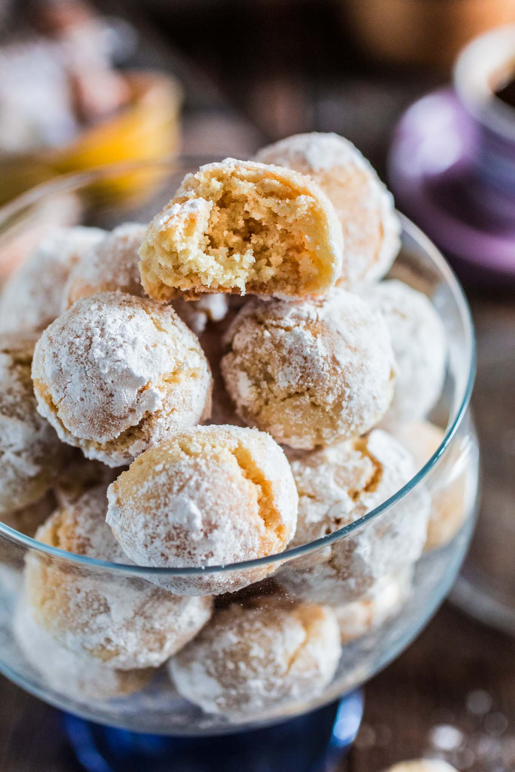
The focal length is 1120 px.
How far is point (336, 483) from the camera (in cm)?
22.7
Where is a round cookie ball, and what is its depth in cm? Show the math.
Pixel: (243, 235)
Edges: (141, 245), (340, 228)
Size in the image = √((340 − 141)² + (245 − 228)²) = 200 px
True size ≈ 3.9 cm
Distance = focal length × true size / size in the image = 1120 × 3.9 / 200 = 21.8 cm
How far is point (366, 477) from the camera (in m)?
0.229
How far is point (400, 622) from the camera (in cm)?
25.2
